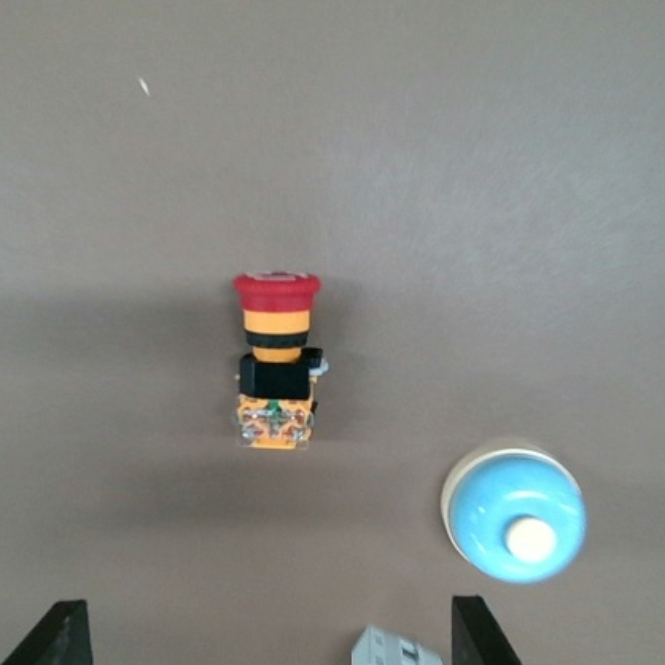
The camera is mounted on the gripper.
Compute the distance along the gripper's forward axis from the finger tips to the glossy blue dome-shaped bell.
Along the gripper's pointing direction, the glossy blue dome-shaped bell lies ahead of the fingertips by 4.0 in.
What side-to-side motion aligns the claw with the glossy blue dome-shaped bell?
For the fingers to line up with the glossy blue dome-shaped bell, the hand should shift 3.9 in right.
